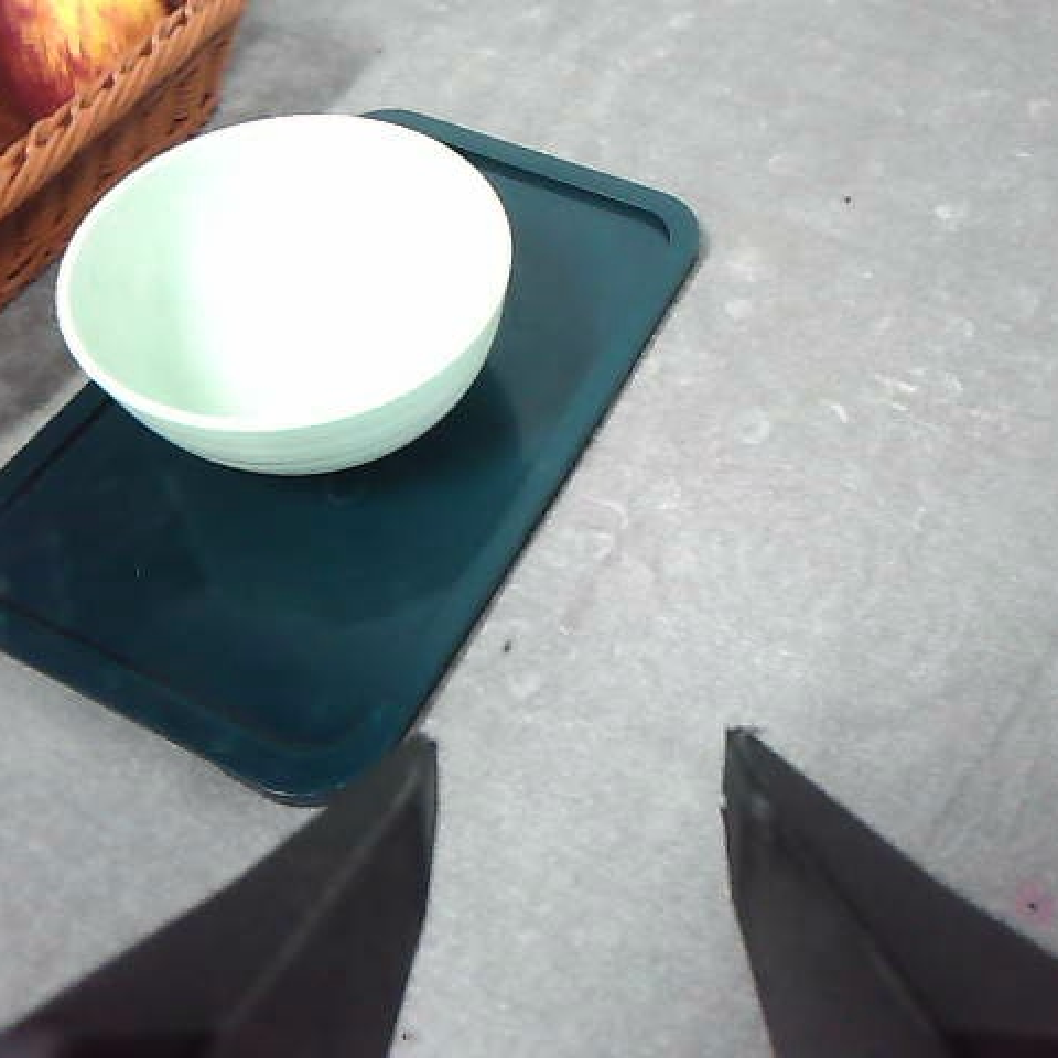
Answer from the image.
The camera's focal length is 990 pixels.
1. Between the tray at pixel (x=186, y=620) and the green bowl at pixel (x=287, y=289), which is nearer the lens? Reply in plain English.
In the comparison between the green bowl at pixel (x=287, y=289) and the tray at pixel (x=186, y=620), the closer to the camera is the tray.
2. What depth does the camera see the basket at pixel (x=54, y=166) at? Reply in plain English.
The depth of the basket at pixel (x=54, y=166) is 33.5 cm.
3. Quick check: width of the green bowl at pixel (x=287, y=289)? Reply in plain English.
Edge to edge, the green bowl at pixel (x=287, y=289) spans 12.9 cm.
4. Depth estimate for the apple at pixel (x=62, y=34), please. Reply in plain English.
The camera sees the apple at pixel (x=62, y=34) at a depth of 36.0 cm.
